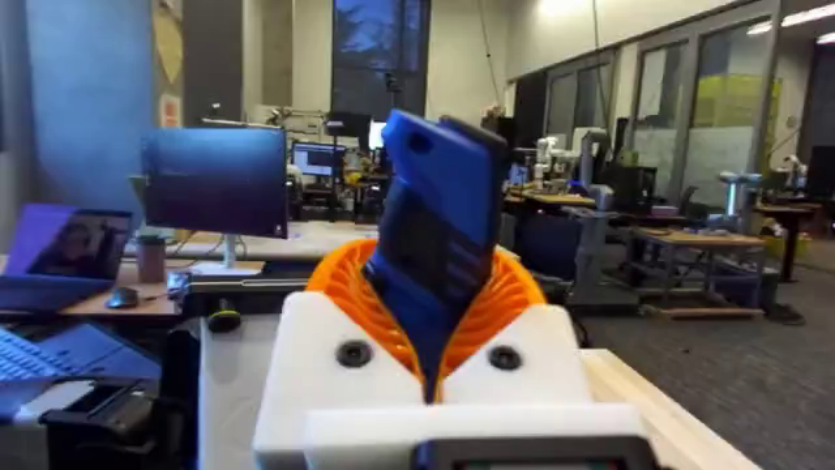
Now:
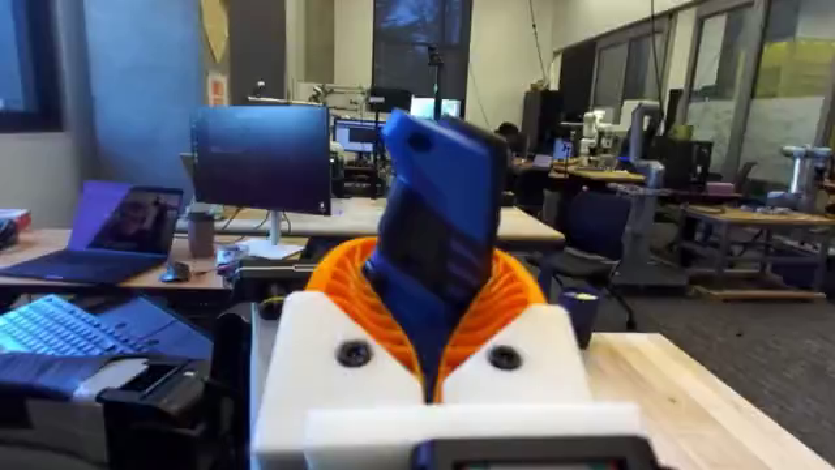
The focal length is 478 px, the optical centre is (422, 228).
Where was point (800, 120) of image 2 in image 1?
[734, 148]
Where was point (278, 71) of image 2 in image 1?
[235, 93]
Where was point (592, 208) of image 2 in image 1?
[547, 230]
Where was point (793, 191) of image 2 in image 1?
[730, 214]
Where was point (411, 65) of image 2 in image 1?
[370, 91]
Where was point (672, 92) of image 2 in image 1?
[619, 120]
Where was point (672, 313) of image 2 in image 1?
[625, 332]
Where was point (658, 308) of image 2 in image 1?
[611, 327]
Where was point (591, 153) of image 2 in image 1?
[545, 177]
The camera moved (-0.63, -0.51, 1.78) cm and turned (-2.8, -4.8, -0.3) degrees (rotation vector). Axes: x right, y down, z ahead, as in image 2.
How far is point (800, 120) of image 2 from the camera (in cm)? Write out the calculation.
Match in image 1: (734, 148)
Lens distortion: small
Corrected for the turn = (734, 148) rotated by (2.8, 4.8, 0.3) degrees = (799, 120)
Shift in x = 799 − 800 = -1 px, too small to triangulate
Depth by eye ≈ 413.9 cm
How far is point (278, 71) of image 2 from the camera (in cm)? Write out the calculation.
Match in image 1: (235, 93)
Lens distortion: small
Corrected for the turn = (235, 93) rotated by (2.8, 4.8, 0.3) degrees = (278, 71)
Shift in x = 278 − 278 = 0 px, too small to triangulate
Depth by eye ≈ 482.7 cm
